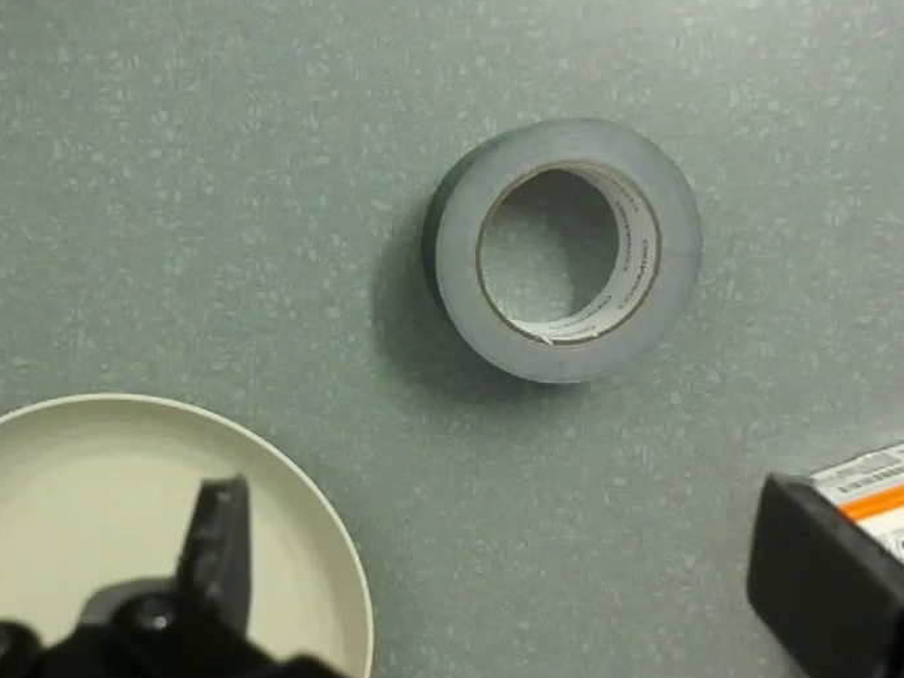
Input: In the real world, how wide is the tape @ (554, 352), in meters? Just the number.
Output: 0.117
